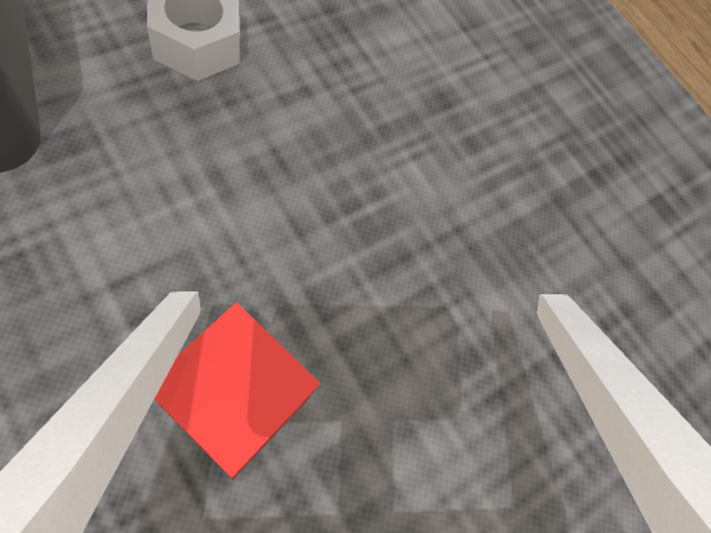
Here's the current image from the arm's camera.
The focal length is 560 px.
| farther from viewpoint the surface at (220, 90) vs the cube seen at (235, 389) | The surface at (220, 90) |
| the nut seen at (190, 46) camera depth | 19.6 cm |
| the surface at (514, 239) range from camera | 21.3 cm |
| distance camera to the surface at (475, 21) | 25.2 cm |
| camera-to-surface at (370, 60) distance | 23.2 cm |
